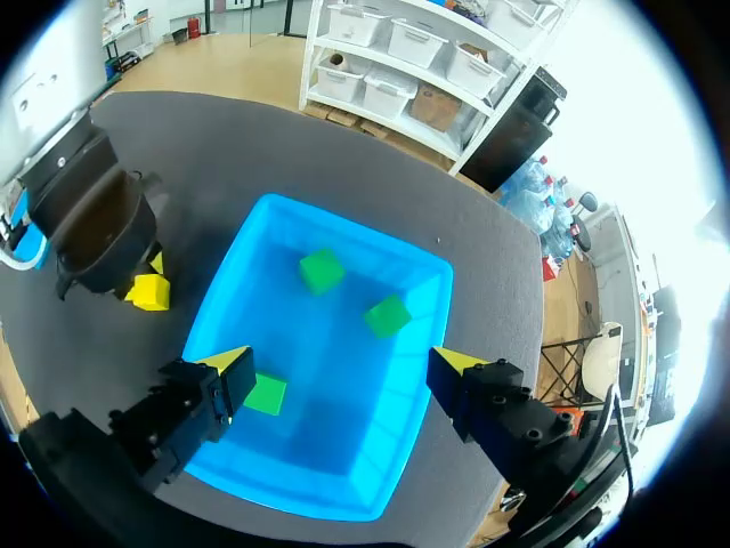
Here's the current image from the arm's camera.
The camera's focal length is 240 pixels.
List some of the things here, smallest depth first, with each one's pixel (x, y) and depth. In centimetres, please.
green cube: [267, 396], 15.8 cm
yellow cube: [149, 292], 16.6 cm
blue plastic bin: [341, 441], 18.1 cm
green cube: [390, 315], 20.1 cm
green cube: [321, 271], 20.5 cm
plastic water bottle: [536, 211], 100.5 cm
white storage bin: [388, 93], 108.2 cm
white storage bin: [338, 85], 113.0 cm
cardboard box: [431, 106], 117.2 cm
plastic water bottle: [513, 184], 122.4 cm
white shelf: [444, 143], 129.0 cm
cardboard box: [337, 115], 132.3 cm
cardboard box: [370, 127], 133.3 cm

